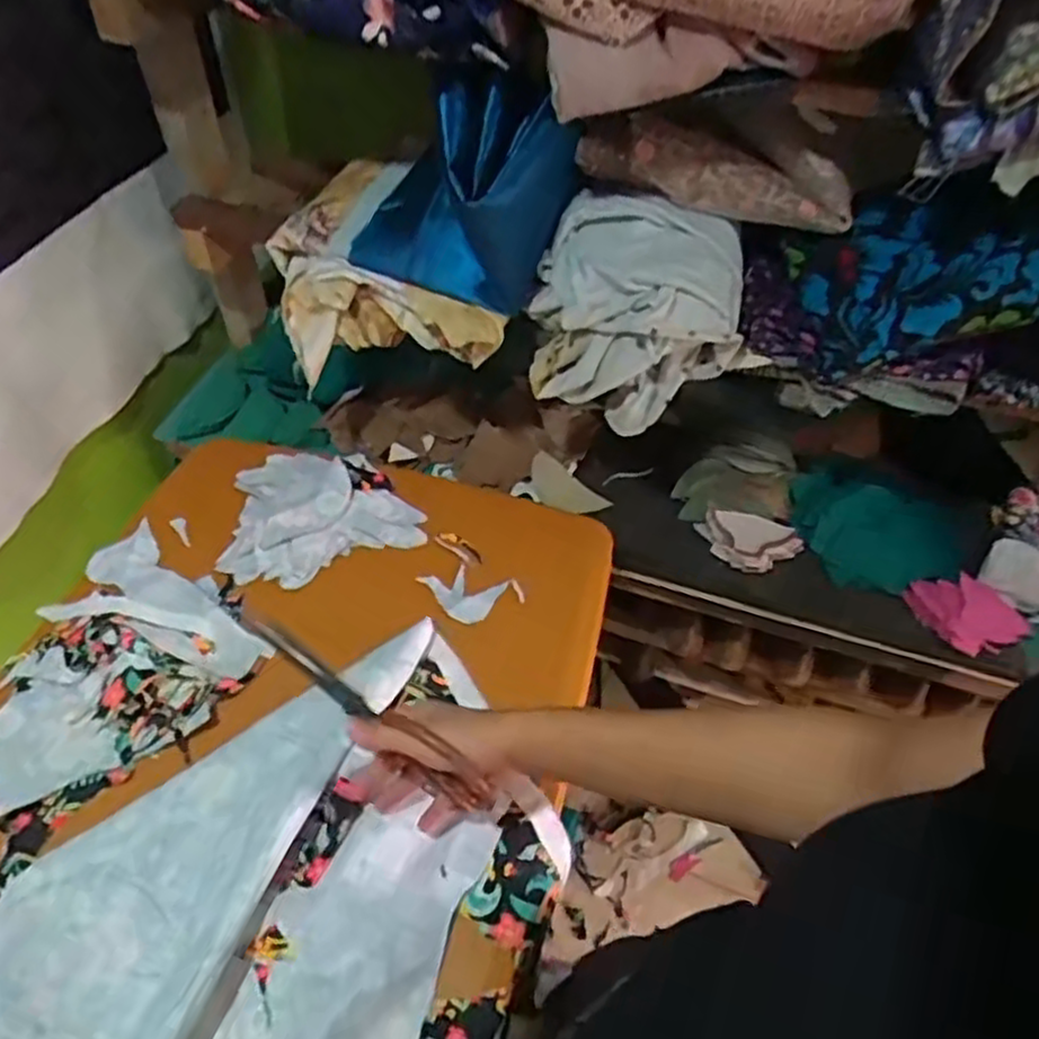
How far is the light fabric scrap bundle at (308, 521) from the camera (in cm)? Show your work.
Endpoints: (238, 517), (427, 539)
Actual span ≈ 19.3 cm
Apparent span = √((427 − 238)² + (539 − 517)²) = 190 px
Focal length ≈ 790 px
Depth = focal length × actual span ÷ apparent span = 790 × 19.3 ÷ 190 = 80.2 cm
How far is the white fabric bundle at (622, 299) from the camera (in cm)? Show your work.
Endpoints: (631, 195), (631, 437)
Actual span ≈ 23.2 cm
Apparent span = 437 − 195 = 242 px
Depth = focal length × actual span ÷ apparent span = 790 × 23.2 ÷ 242 = 75.7 cm
